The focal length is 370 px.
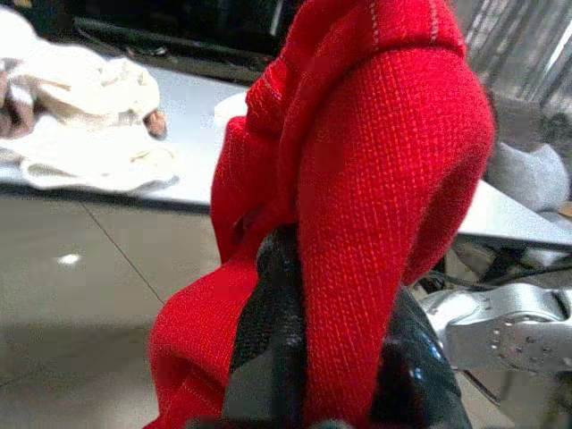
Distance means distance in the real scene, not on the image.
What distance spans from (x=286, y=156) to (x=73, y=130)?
427mm

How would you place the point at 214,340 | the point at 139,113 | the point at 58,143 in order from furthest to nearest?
the point at 139,113 > the point at 58,143 > the point at 214,340

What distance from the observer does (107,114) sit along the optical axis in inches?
16.84

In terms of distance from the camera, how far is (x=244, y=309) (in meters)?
0.068

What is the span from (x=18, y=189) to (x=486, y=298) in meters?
0.422

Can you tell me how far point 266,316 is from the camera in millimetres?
60

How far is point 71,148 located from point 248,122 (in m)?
0.363

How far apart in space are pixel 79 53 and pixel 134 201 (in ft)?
0.888

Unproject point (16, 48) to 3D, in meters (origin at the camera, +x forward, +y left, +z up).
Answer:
(0.425, 0.324, 0.199)

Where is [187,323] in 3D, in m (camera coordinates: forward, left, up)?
(0.103, 0.029, -0.030)

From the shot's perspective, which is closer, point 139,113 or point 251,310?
point 251,310

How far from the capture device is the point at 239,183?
4.55 inches

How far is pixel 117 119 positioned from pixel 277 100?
417 mm

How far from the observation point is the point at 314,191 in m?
0.060

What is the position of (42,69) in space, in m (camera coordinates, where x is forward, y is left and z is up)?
(0.405, 0.280, 0.167)

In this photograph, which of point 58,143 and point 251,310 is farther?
point 58,143

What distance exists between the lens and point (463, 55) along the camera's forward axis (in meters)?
0.057

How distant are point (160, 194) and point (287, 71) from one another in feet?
1.070

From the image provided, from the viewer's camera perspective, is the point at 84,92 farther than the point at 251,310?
Yes

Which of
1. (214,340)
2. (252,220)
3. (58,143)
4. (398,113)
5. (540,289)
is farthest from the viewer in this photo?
(58,143)

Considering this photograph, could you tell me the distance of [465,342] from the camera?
0.299 meters

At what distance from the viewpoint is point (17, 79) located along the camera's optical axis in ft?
1.240

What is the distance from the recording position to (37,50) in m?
0.431
